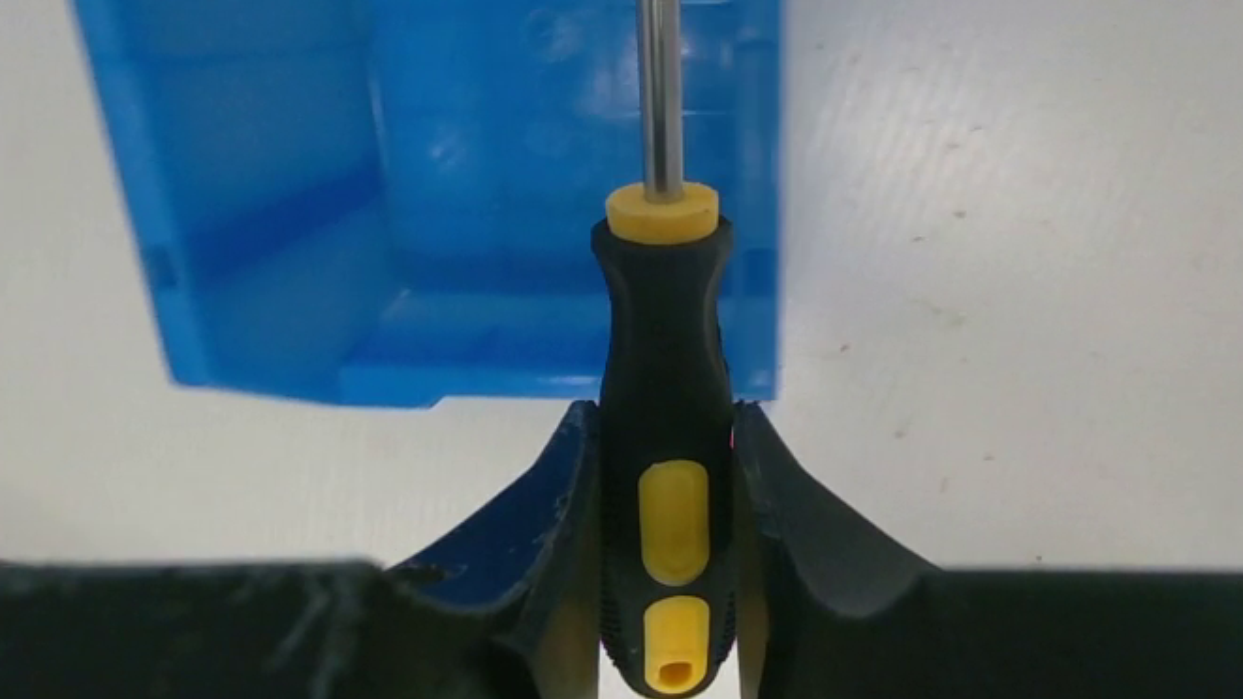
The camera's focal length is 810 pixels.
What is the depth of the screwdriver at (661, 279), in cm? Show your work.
True size ≈ 1.8 cm
Edges: (606, 280), (721, 279)
Size in pixels = sqrt((721 - 606)^2 + (280 - 279)^2) = 115 px
Distance from the camera = focal length * true size / size in pixels = 810 * 1.8 / 115 = 12.7 cm
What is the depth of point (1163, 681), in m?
0.031
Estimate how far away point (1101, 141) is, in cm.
26.9
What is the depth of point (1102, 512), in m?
0.321
